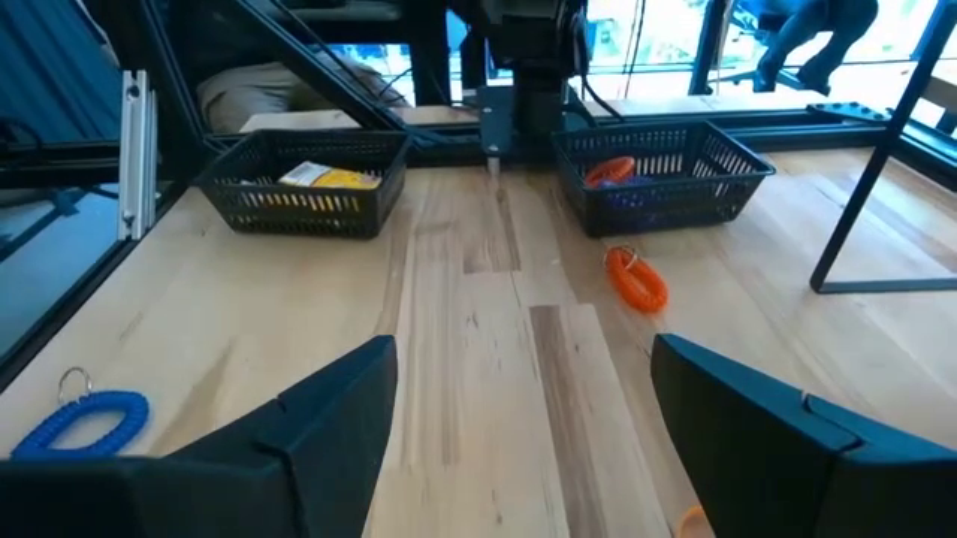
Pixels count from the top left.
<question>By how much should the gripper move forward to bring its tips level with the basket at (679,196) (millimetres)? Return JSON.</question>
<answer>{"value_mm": 275}</answer>
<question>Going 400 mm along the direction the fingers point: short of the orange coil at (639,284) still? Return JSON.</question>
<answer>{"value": false}</answer>
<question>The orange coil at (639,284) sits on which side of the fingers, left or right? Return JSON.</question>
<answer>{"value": "right"}</answer>
